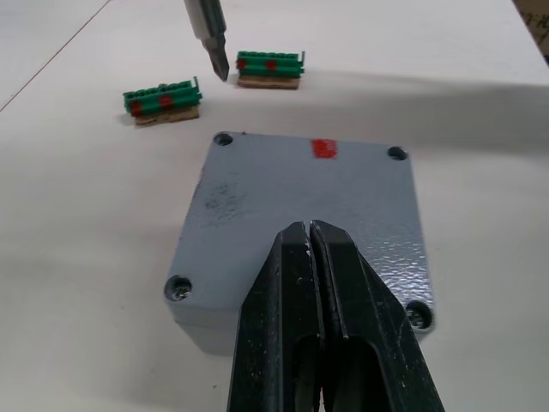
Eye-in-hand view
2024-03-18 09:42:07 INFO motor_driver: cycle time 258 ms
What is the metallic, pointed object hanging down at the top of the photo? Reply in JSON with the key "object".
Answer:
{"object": "screwdriver bit"}
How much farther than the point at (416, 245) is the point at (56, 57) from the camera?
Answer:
16.5 cm
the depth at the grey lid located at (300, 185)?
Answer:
11.7 cm
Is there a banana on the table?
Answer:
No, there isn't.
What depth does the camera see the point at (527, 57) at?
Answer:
28.4 cm
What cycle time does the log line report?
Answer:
The log line reports a cycle time of 258 ms.
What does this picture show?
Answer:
A dark gripper is held over a grey box with a red mark on a white surface, with two green pieces and the tip of a metal tool behind it.
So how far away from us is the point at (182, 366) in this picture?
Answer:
13.4 cm
